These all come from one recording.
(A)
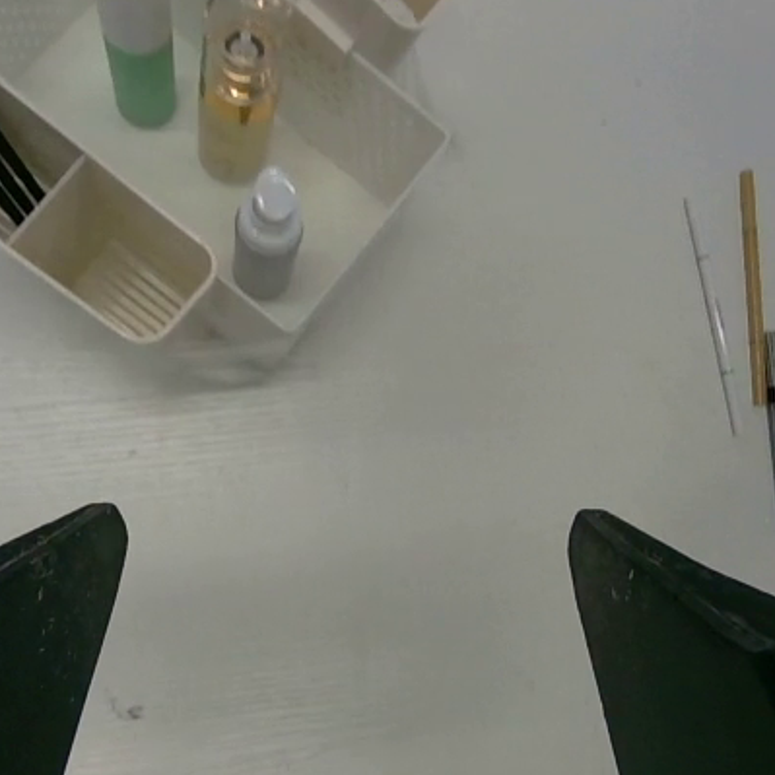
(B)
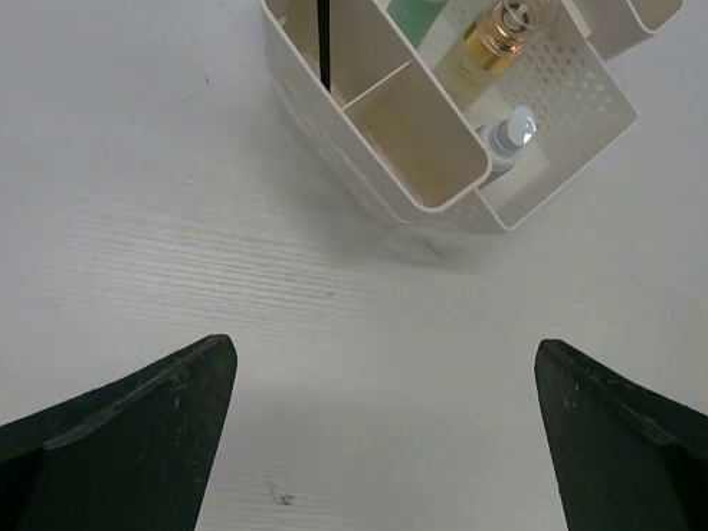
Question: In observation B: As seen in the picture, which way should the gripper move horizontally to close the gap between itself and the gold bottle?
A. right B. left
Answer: A. right

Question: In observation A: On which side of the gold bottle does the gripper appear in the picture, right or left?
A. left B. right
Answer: B. right

